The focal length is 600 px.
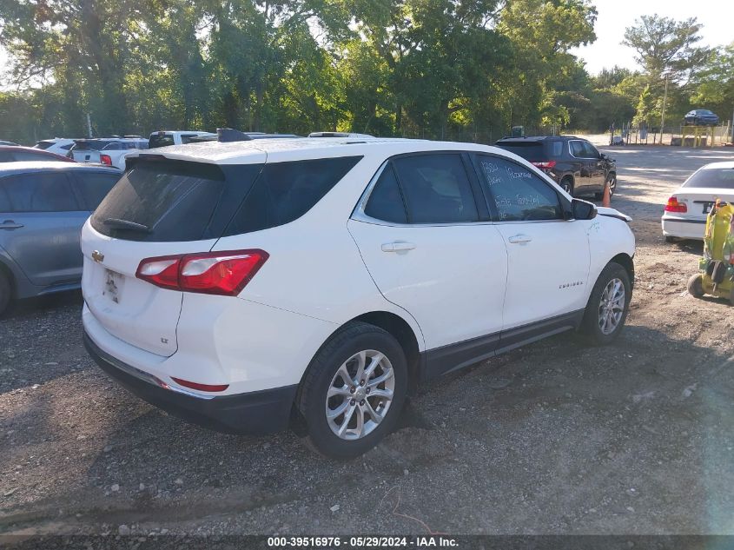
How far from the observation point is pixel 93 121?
29469 mm

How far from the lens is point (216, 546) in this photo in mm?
2770

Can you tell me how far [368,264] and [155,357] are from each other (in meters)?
1.23

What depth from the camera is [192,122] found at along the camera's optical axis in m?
28.6

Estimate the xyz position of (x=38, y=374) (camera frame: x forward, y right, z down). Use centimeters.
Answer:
(468, -257, 78)

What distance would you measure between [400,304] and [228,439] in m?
1.39

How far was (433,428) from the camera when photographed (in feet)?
12.7

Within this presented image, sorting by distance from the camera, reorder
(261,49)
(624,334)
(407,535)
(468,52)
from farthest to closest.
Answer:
(468,52) > (261,49) > (624,334) > (407,535)

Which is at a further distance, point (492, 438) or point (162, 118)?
point (162, 118)

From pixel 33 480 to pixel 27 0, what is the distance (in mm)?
29418

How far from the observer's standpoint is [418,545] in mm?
2795

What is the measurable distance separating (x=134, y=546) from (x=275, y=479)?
810 mm

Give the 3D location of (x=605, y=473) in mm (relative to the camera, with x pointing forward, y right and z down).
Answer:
(3379, 1349, 1122)

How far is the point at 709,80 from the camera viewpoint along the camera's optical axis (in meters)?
58.1

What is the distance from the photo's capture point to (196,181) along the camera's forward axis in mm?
3154

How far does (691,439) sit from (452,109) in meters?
32.7

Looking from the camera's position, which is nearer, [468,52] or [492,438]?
[492,438]

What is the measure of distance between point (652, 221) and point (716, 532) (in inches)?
442

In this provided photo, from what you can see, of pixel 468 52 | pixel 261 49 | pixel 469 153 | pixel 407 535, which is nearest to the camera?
pixel 407 535

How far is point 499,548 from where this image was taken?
2771 mm

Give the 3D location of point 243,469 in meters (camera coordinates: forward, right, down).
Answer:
(3.41, -0.70, 1.11)

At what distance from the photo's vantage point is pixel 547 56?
37625 millimetres

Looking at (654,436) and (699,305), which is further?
(699,305)
